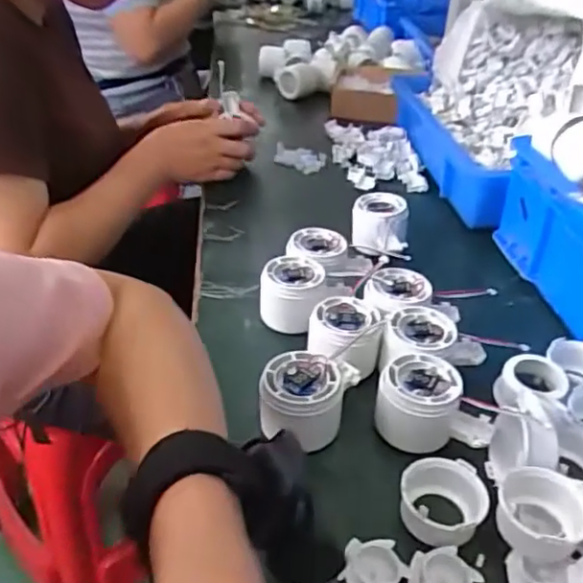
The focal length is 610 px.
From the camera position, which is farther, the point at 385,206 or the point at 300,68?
the point at 300,68

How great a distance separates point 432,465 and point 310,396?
0.094 m

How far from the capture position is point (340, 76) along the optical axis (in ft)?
3.533

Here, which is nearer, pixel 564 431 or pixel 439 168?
pixel 564 431

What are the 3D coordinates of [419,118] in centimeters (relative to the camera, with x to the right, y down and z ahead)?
(17.2, -23.3, 82.3)

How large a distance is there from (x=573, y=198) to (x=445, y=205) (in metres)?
0.255

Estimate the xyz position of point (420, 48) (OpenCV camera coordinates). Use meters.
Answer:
(0.248, -0.468, 1.179)

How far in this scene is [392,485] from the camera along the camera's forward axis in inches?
18.74

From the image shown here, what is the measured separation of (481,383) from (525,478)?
0.387 feet

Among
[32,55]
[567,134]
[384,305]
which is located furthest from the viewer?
[32,55]

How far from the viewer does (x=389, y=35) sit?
50.22 inches

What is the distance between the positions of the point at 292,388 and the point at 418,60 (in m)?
0.906

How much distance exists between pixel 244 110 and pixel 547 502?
1.975 ft

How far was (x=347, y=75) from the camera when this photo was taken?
106.4 centimetres

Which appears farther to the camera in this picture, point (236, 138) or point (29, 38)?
point (236, 138)

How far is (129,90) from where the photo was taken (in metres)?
1.328

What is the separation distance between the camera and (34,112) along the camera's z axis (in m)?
0.634

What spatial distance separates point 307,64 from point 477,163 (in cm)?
47.6

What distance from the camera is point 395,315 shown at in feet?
1.622

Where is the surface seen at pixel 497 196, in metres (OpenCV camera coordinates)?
(0.229, -0.106, 0.681)

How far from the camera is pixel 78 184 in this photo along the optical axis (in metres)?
0.663

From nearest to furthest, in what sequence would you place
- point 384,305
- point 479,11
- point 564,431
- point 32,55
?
point 564,431 < point 384,305 < point 32,55 < point 479,11

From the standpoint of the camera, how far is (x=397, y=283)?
0.542 meters
